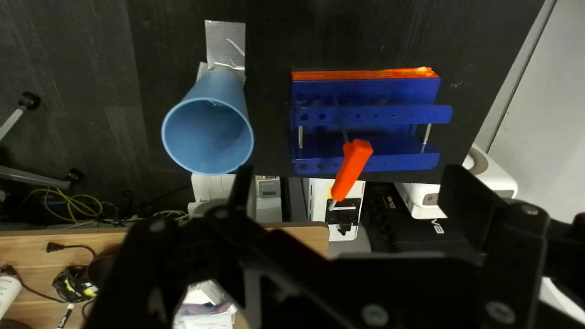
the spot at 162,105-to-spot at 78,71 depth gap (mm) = 977
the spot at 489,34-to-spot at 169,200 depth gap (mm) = 1431
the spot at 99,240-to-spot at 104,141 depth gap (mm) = 596
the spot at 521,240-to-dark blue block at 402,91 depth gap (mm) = 372
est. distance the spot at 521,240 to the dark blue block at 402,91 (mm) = 402
